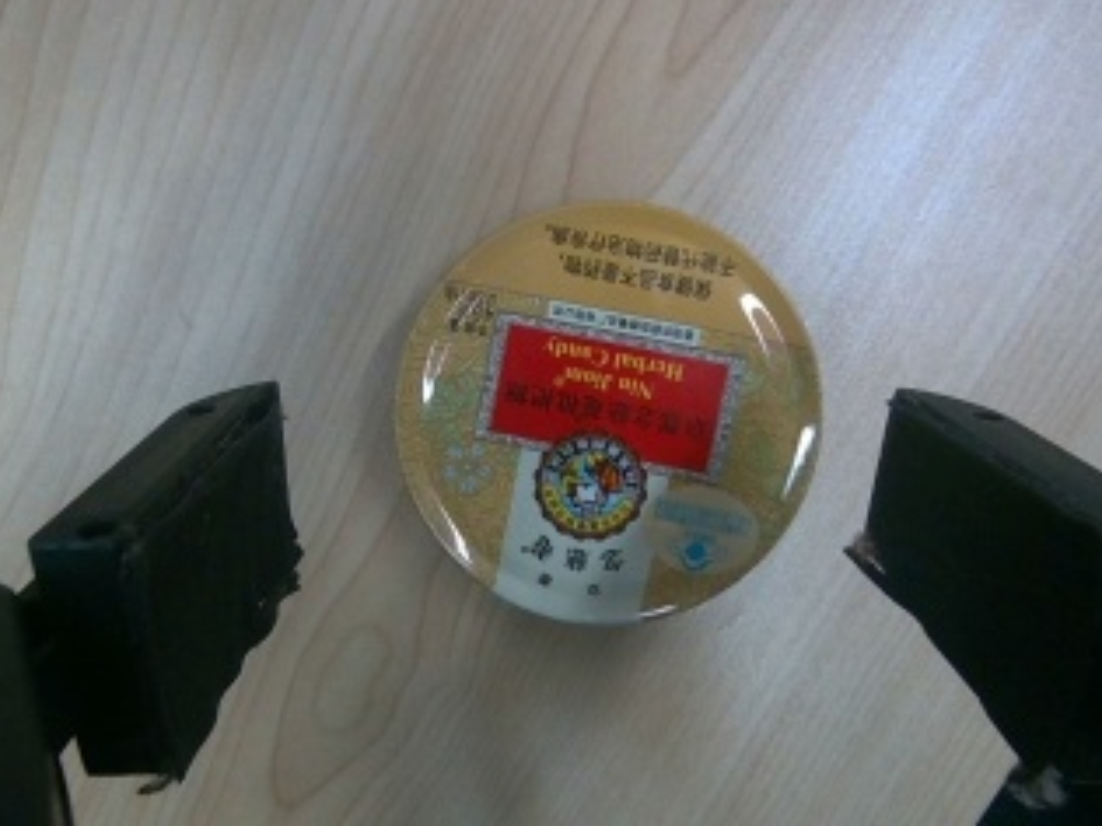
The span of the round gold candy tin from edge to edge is 2.7 inches.
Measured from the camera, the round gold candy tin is 4.9 inches away.
